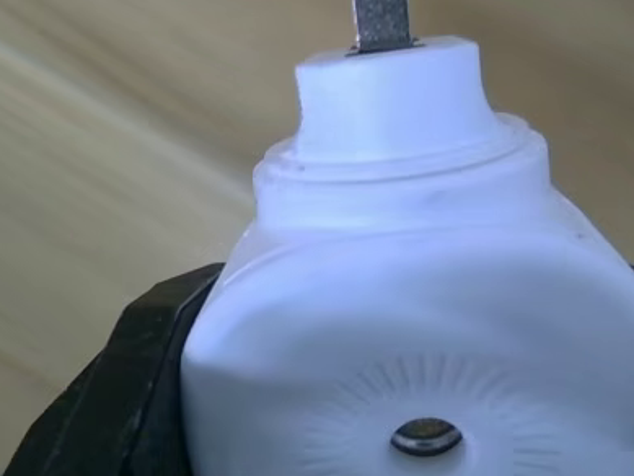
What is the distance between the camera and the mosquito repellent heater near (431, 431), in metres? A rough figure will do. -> 0.08 metres
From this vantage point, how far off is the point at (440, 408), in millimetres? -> 71 millimetres
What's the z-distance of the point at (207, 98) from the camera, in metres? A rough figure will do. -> 0.14 metres
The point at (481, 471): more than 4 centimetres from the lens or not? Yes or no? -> yes
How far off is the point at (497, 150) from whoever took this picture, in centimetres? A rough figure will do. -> 7 centimetres
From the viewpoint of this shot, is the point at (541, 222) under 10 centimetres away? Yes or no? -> yes
